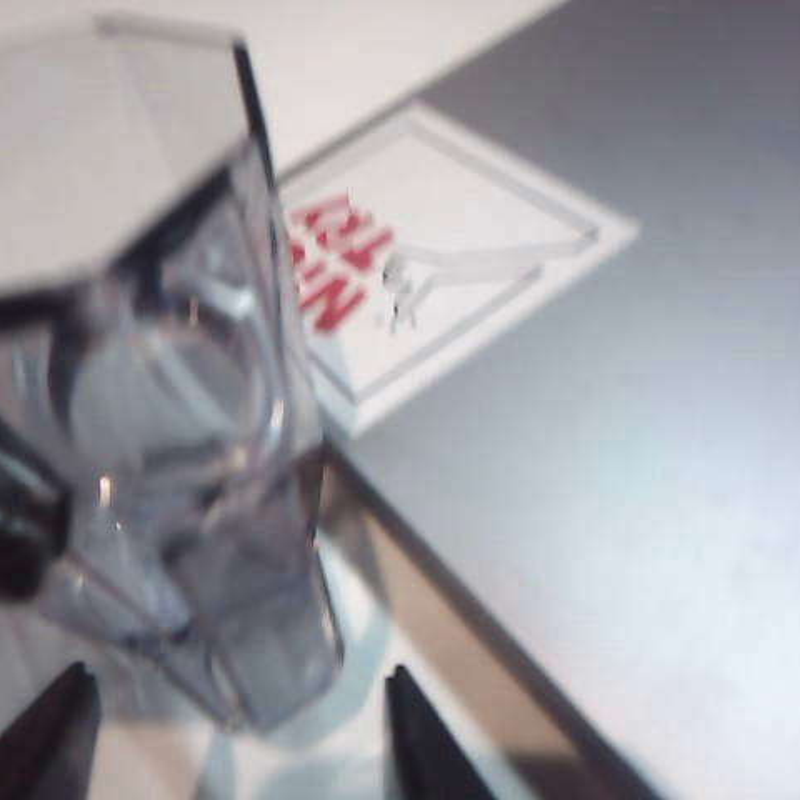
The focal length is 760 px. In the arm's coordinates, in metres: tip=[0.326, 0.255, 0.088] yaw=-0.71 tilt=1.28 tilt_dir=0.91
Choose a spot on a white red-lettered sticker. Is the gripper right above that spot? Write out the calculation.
White red-lettered sticker: at (439, 269)
Spot straight below the gripper: (305, 793)
Offset right in the picture ~ 0.033 m
Offset up in the picture ~ 0.121 m
Picture right, in the arm's axes = (cos(yaw), sin(yaw)) = (cos(-0.71), sin(-0.71)) = (0.758, -0.652)
Picture up, in the arm's axes = (-sin(yaw), cos(yaw)) = (0.652, 0.758)
Move = offset right * picture right + offset up * picture up = 0.033 * (0.758, -0.652) + 0.121 * (0.652, 0.758) = (0.104, 0.070) m
Target = tip + move = (0.326, 0.255) + (0.104, 0.070) = (0.430, 0.325) m
Distance to move = sqrt(0.104**2 + 0.070**2) = 0.125 m
Lined up (within 0.02 m)? 0.125 >= 0.02, so no
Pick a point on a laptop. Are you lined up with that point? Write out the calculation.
Laptop: at (674, 417)
Spot straight below the gripper: (305, 793)
Offset right in the picture ~ 0.077 m
Offset up in the picture ~ 0.067 m
Picture right, in the arm's axes = (cos(yaw), sin(yaw)) = (cos(-0.71), sin(-0.71)) = (0.758, -0.652)
Picture up, in the arm's axes = (-sin(yaw), cos(yaw)) = (0.652, 0.758)
Move = offset right * picture right + offset up * picture up = 0.077 * (0.758, -0.652) + 0.067 * (0.652, 0.758) = (0.102, 0.001) m
Target = tip + move = (0.326, 0.255) + (0.102, 0.001) = (0.428, 0.256) m
Distance to move = sqrt(0.102**2 + 0.001**2) = 0.102 m
Lined up (within 0.02 m)? 0.102 >= 0.02, so no
